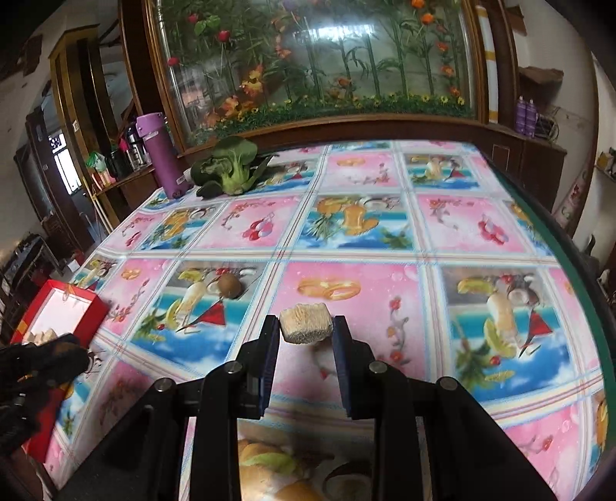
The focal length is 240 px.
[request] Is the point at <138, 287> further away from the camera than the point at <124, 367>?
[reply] Yes
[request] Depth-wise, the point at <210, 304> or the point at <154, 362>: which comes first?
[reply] The point at <154, 362>
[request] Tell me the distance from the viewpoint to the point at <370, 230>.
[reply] Approx. 9.9 inches
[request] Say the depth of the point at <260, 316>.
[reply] Approx. 7.5 inches
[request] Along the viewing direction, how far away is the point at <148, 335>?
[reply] Approx. 7.5 inches
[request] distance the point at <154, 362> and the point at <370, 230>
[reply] Approx. 10.0 inches
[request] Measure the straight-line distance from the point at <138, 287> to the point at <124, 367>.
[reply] Approx. 4.8 inches
